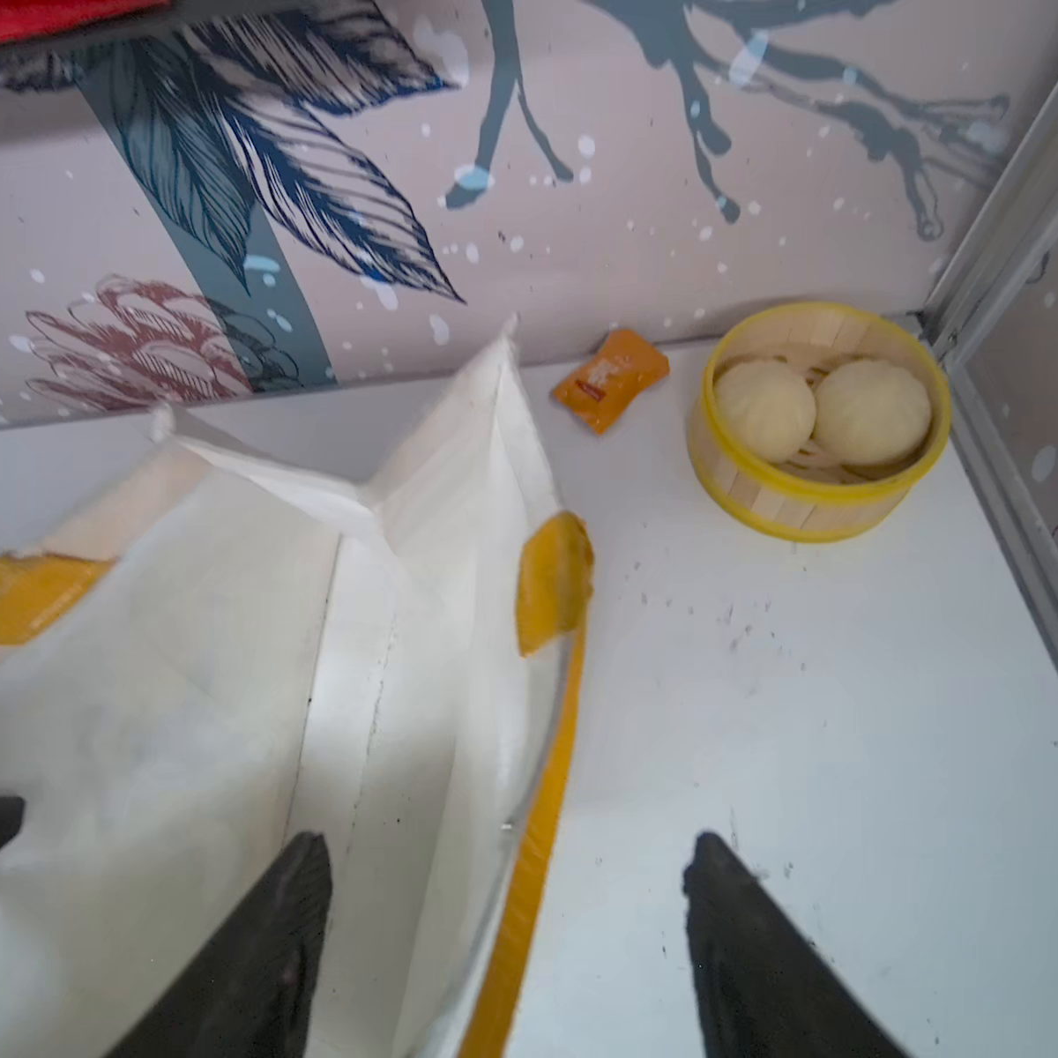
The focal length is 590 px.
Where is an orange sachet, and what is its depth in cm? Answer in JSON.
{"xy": [606, 380], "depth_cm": 51.6}
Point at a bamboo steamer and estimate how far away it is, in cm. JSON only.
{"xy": [823, 513], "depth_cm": 41.0}
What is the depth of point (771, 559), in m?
0.438
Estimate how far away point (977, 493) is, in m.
0.459
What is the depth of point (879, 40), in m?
0.396
